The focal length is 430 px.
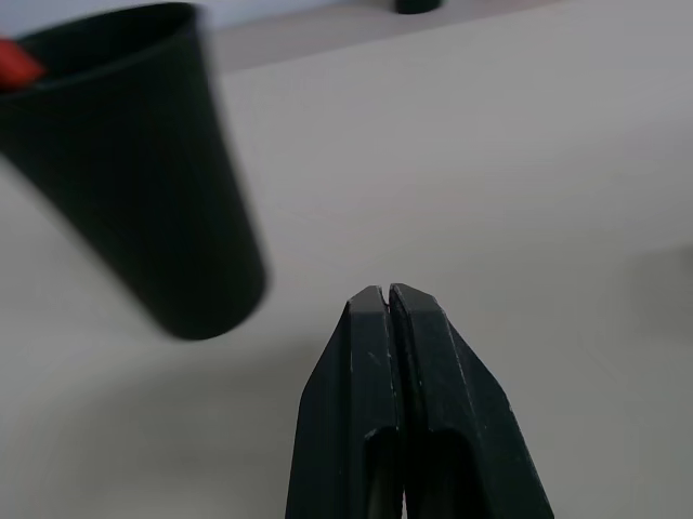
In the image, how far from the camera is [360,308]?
7.7cm

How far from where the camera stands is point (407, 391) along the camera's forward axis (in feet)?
0.212

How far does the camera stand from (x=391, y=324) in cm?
7.9

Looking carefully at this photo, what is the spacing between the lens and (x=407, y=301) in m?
0.080

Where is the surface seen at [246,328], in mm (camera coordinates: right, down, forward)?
(-46, 30, 193)

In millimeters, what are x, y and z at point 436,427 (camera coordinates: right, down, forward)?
(12, 23, 58)

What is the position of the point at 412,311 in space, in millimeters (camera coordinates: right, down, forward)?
(11, 9, 76)

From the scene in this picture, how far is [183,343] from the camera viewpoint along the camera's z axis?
19.2 centimetres

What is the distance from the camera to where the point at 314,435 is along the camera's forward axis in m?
0.059

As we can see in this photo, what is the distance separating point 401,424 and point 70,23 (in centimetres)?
18.9

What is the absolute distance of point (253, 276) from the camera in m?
0.201

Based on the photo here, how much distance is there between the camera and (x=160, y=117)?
0.430 ft

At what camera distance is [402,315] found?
78 millimetres
